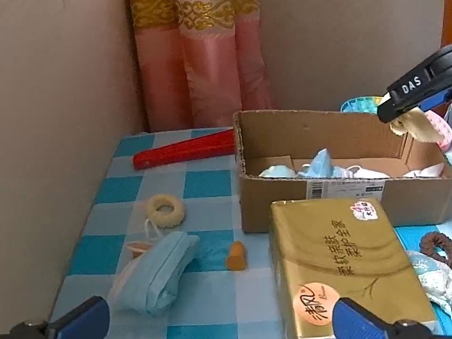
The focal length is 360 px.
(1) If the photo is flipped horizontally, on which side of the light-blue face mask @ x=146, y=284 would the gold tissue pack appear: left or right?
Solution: left
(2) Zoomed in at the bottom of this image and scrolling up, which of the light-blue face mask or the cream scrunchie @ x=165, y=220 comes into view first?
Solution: the light-blue face mask
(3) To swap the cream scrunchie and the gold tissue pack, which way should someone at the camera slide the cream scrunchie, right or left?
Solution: right
